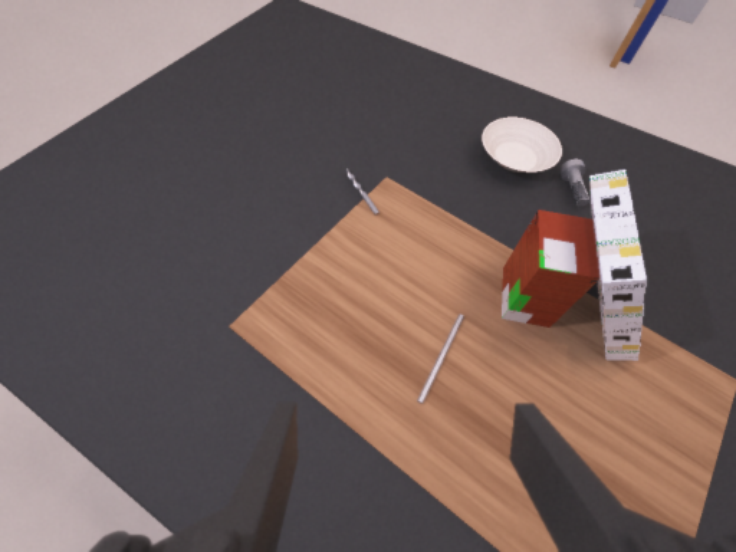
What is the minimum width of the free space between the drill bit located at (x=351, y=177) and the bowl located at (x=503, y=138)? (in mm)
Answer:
127
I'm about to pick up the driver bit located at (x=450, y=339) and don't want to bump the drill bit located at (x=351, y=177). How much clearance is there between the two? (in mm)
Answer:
121
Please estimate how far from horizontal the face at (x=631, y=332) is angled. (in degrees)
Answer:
90
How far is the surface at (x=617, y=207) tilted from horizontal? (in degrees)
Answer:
29
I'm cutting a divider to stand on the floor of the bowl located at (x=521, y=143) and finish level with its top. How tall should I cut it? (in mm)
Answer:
18
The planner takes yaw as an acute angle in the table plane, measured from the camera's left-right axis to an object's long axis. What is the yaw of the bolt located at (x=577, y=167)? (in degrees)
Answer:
88
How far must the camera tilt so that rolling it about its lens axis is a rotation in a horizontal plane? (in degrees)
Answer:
31
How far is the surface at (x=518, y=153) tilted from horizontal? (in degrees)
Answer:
0
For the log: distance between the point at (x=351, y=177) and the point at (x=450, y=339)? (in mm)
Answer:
189
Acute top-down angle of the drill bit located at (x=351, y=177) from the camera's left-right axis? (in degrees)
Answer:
62
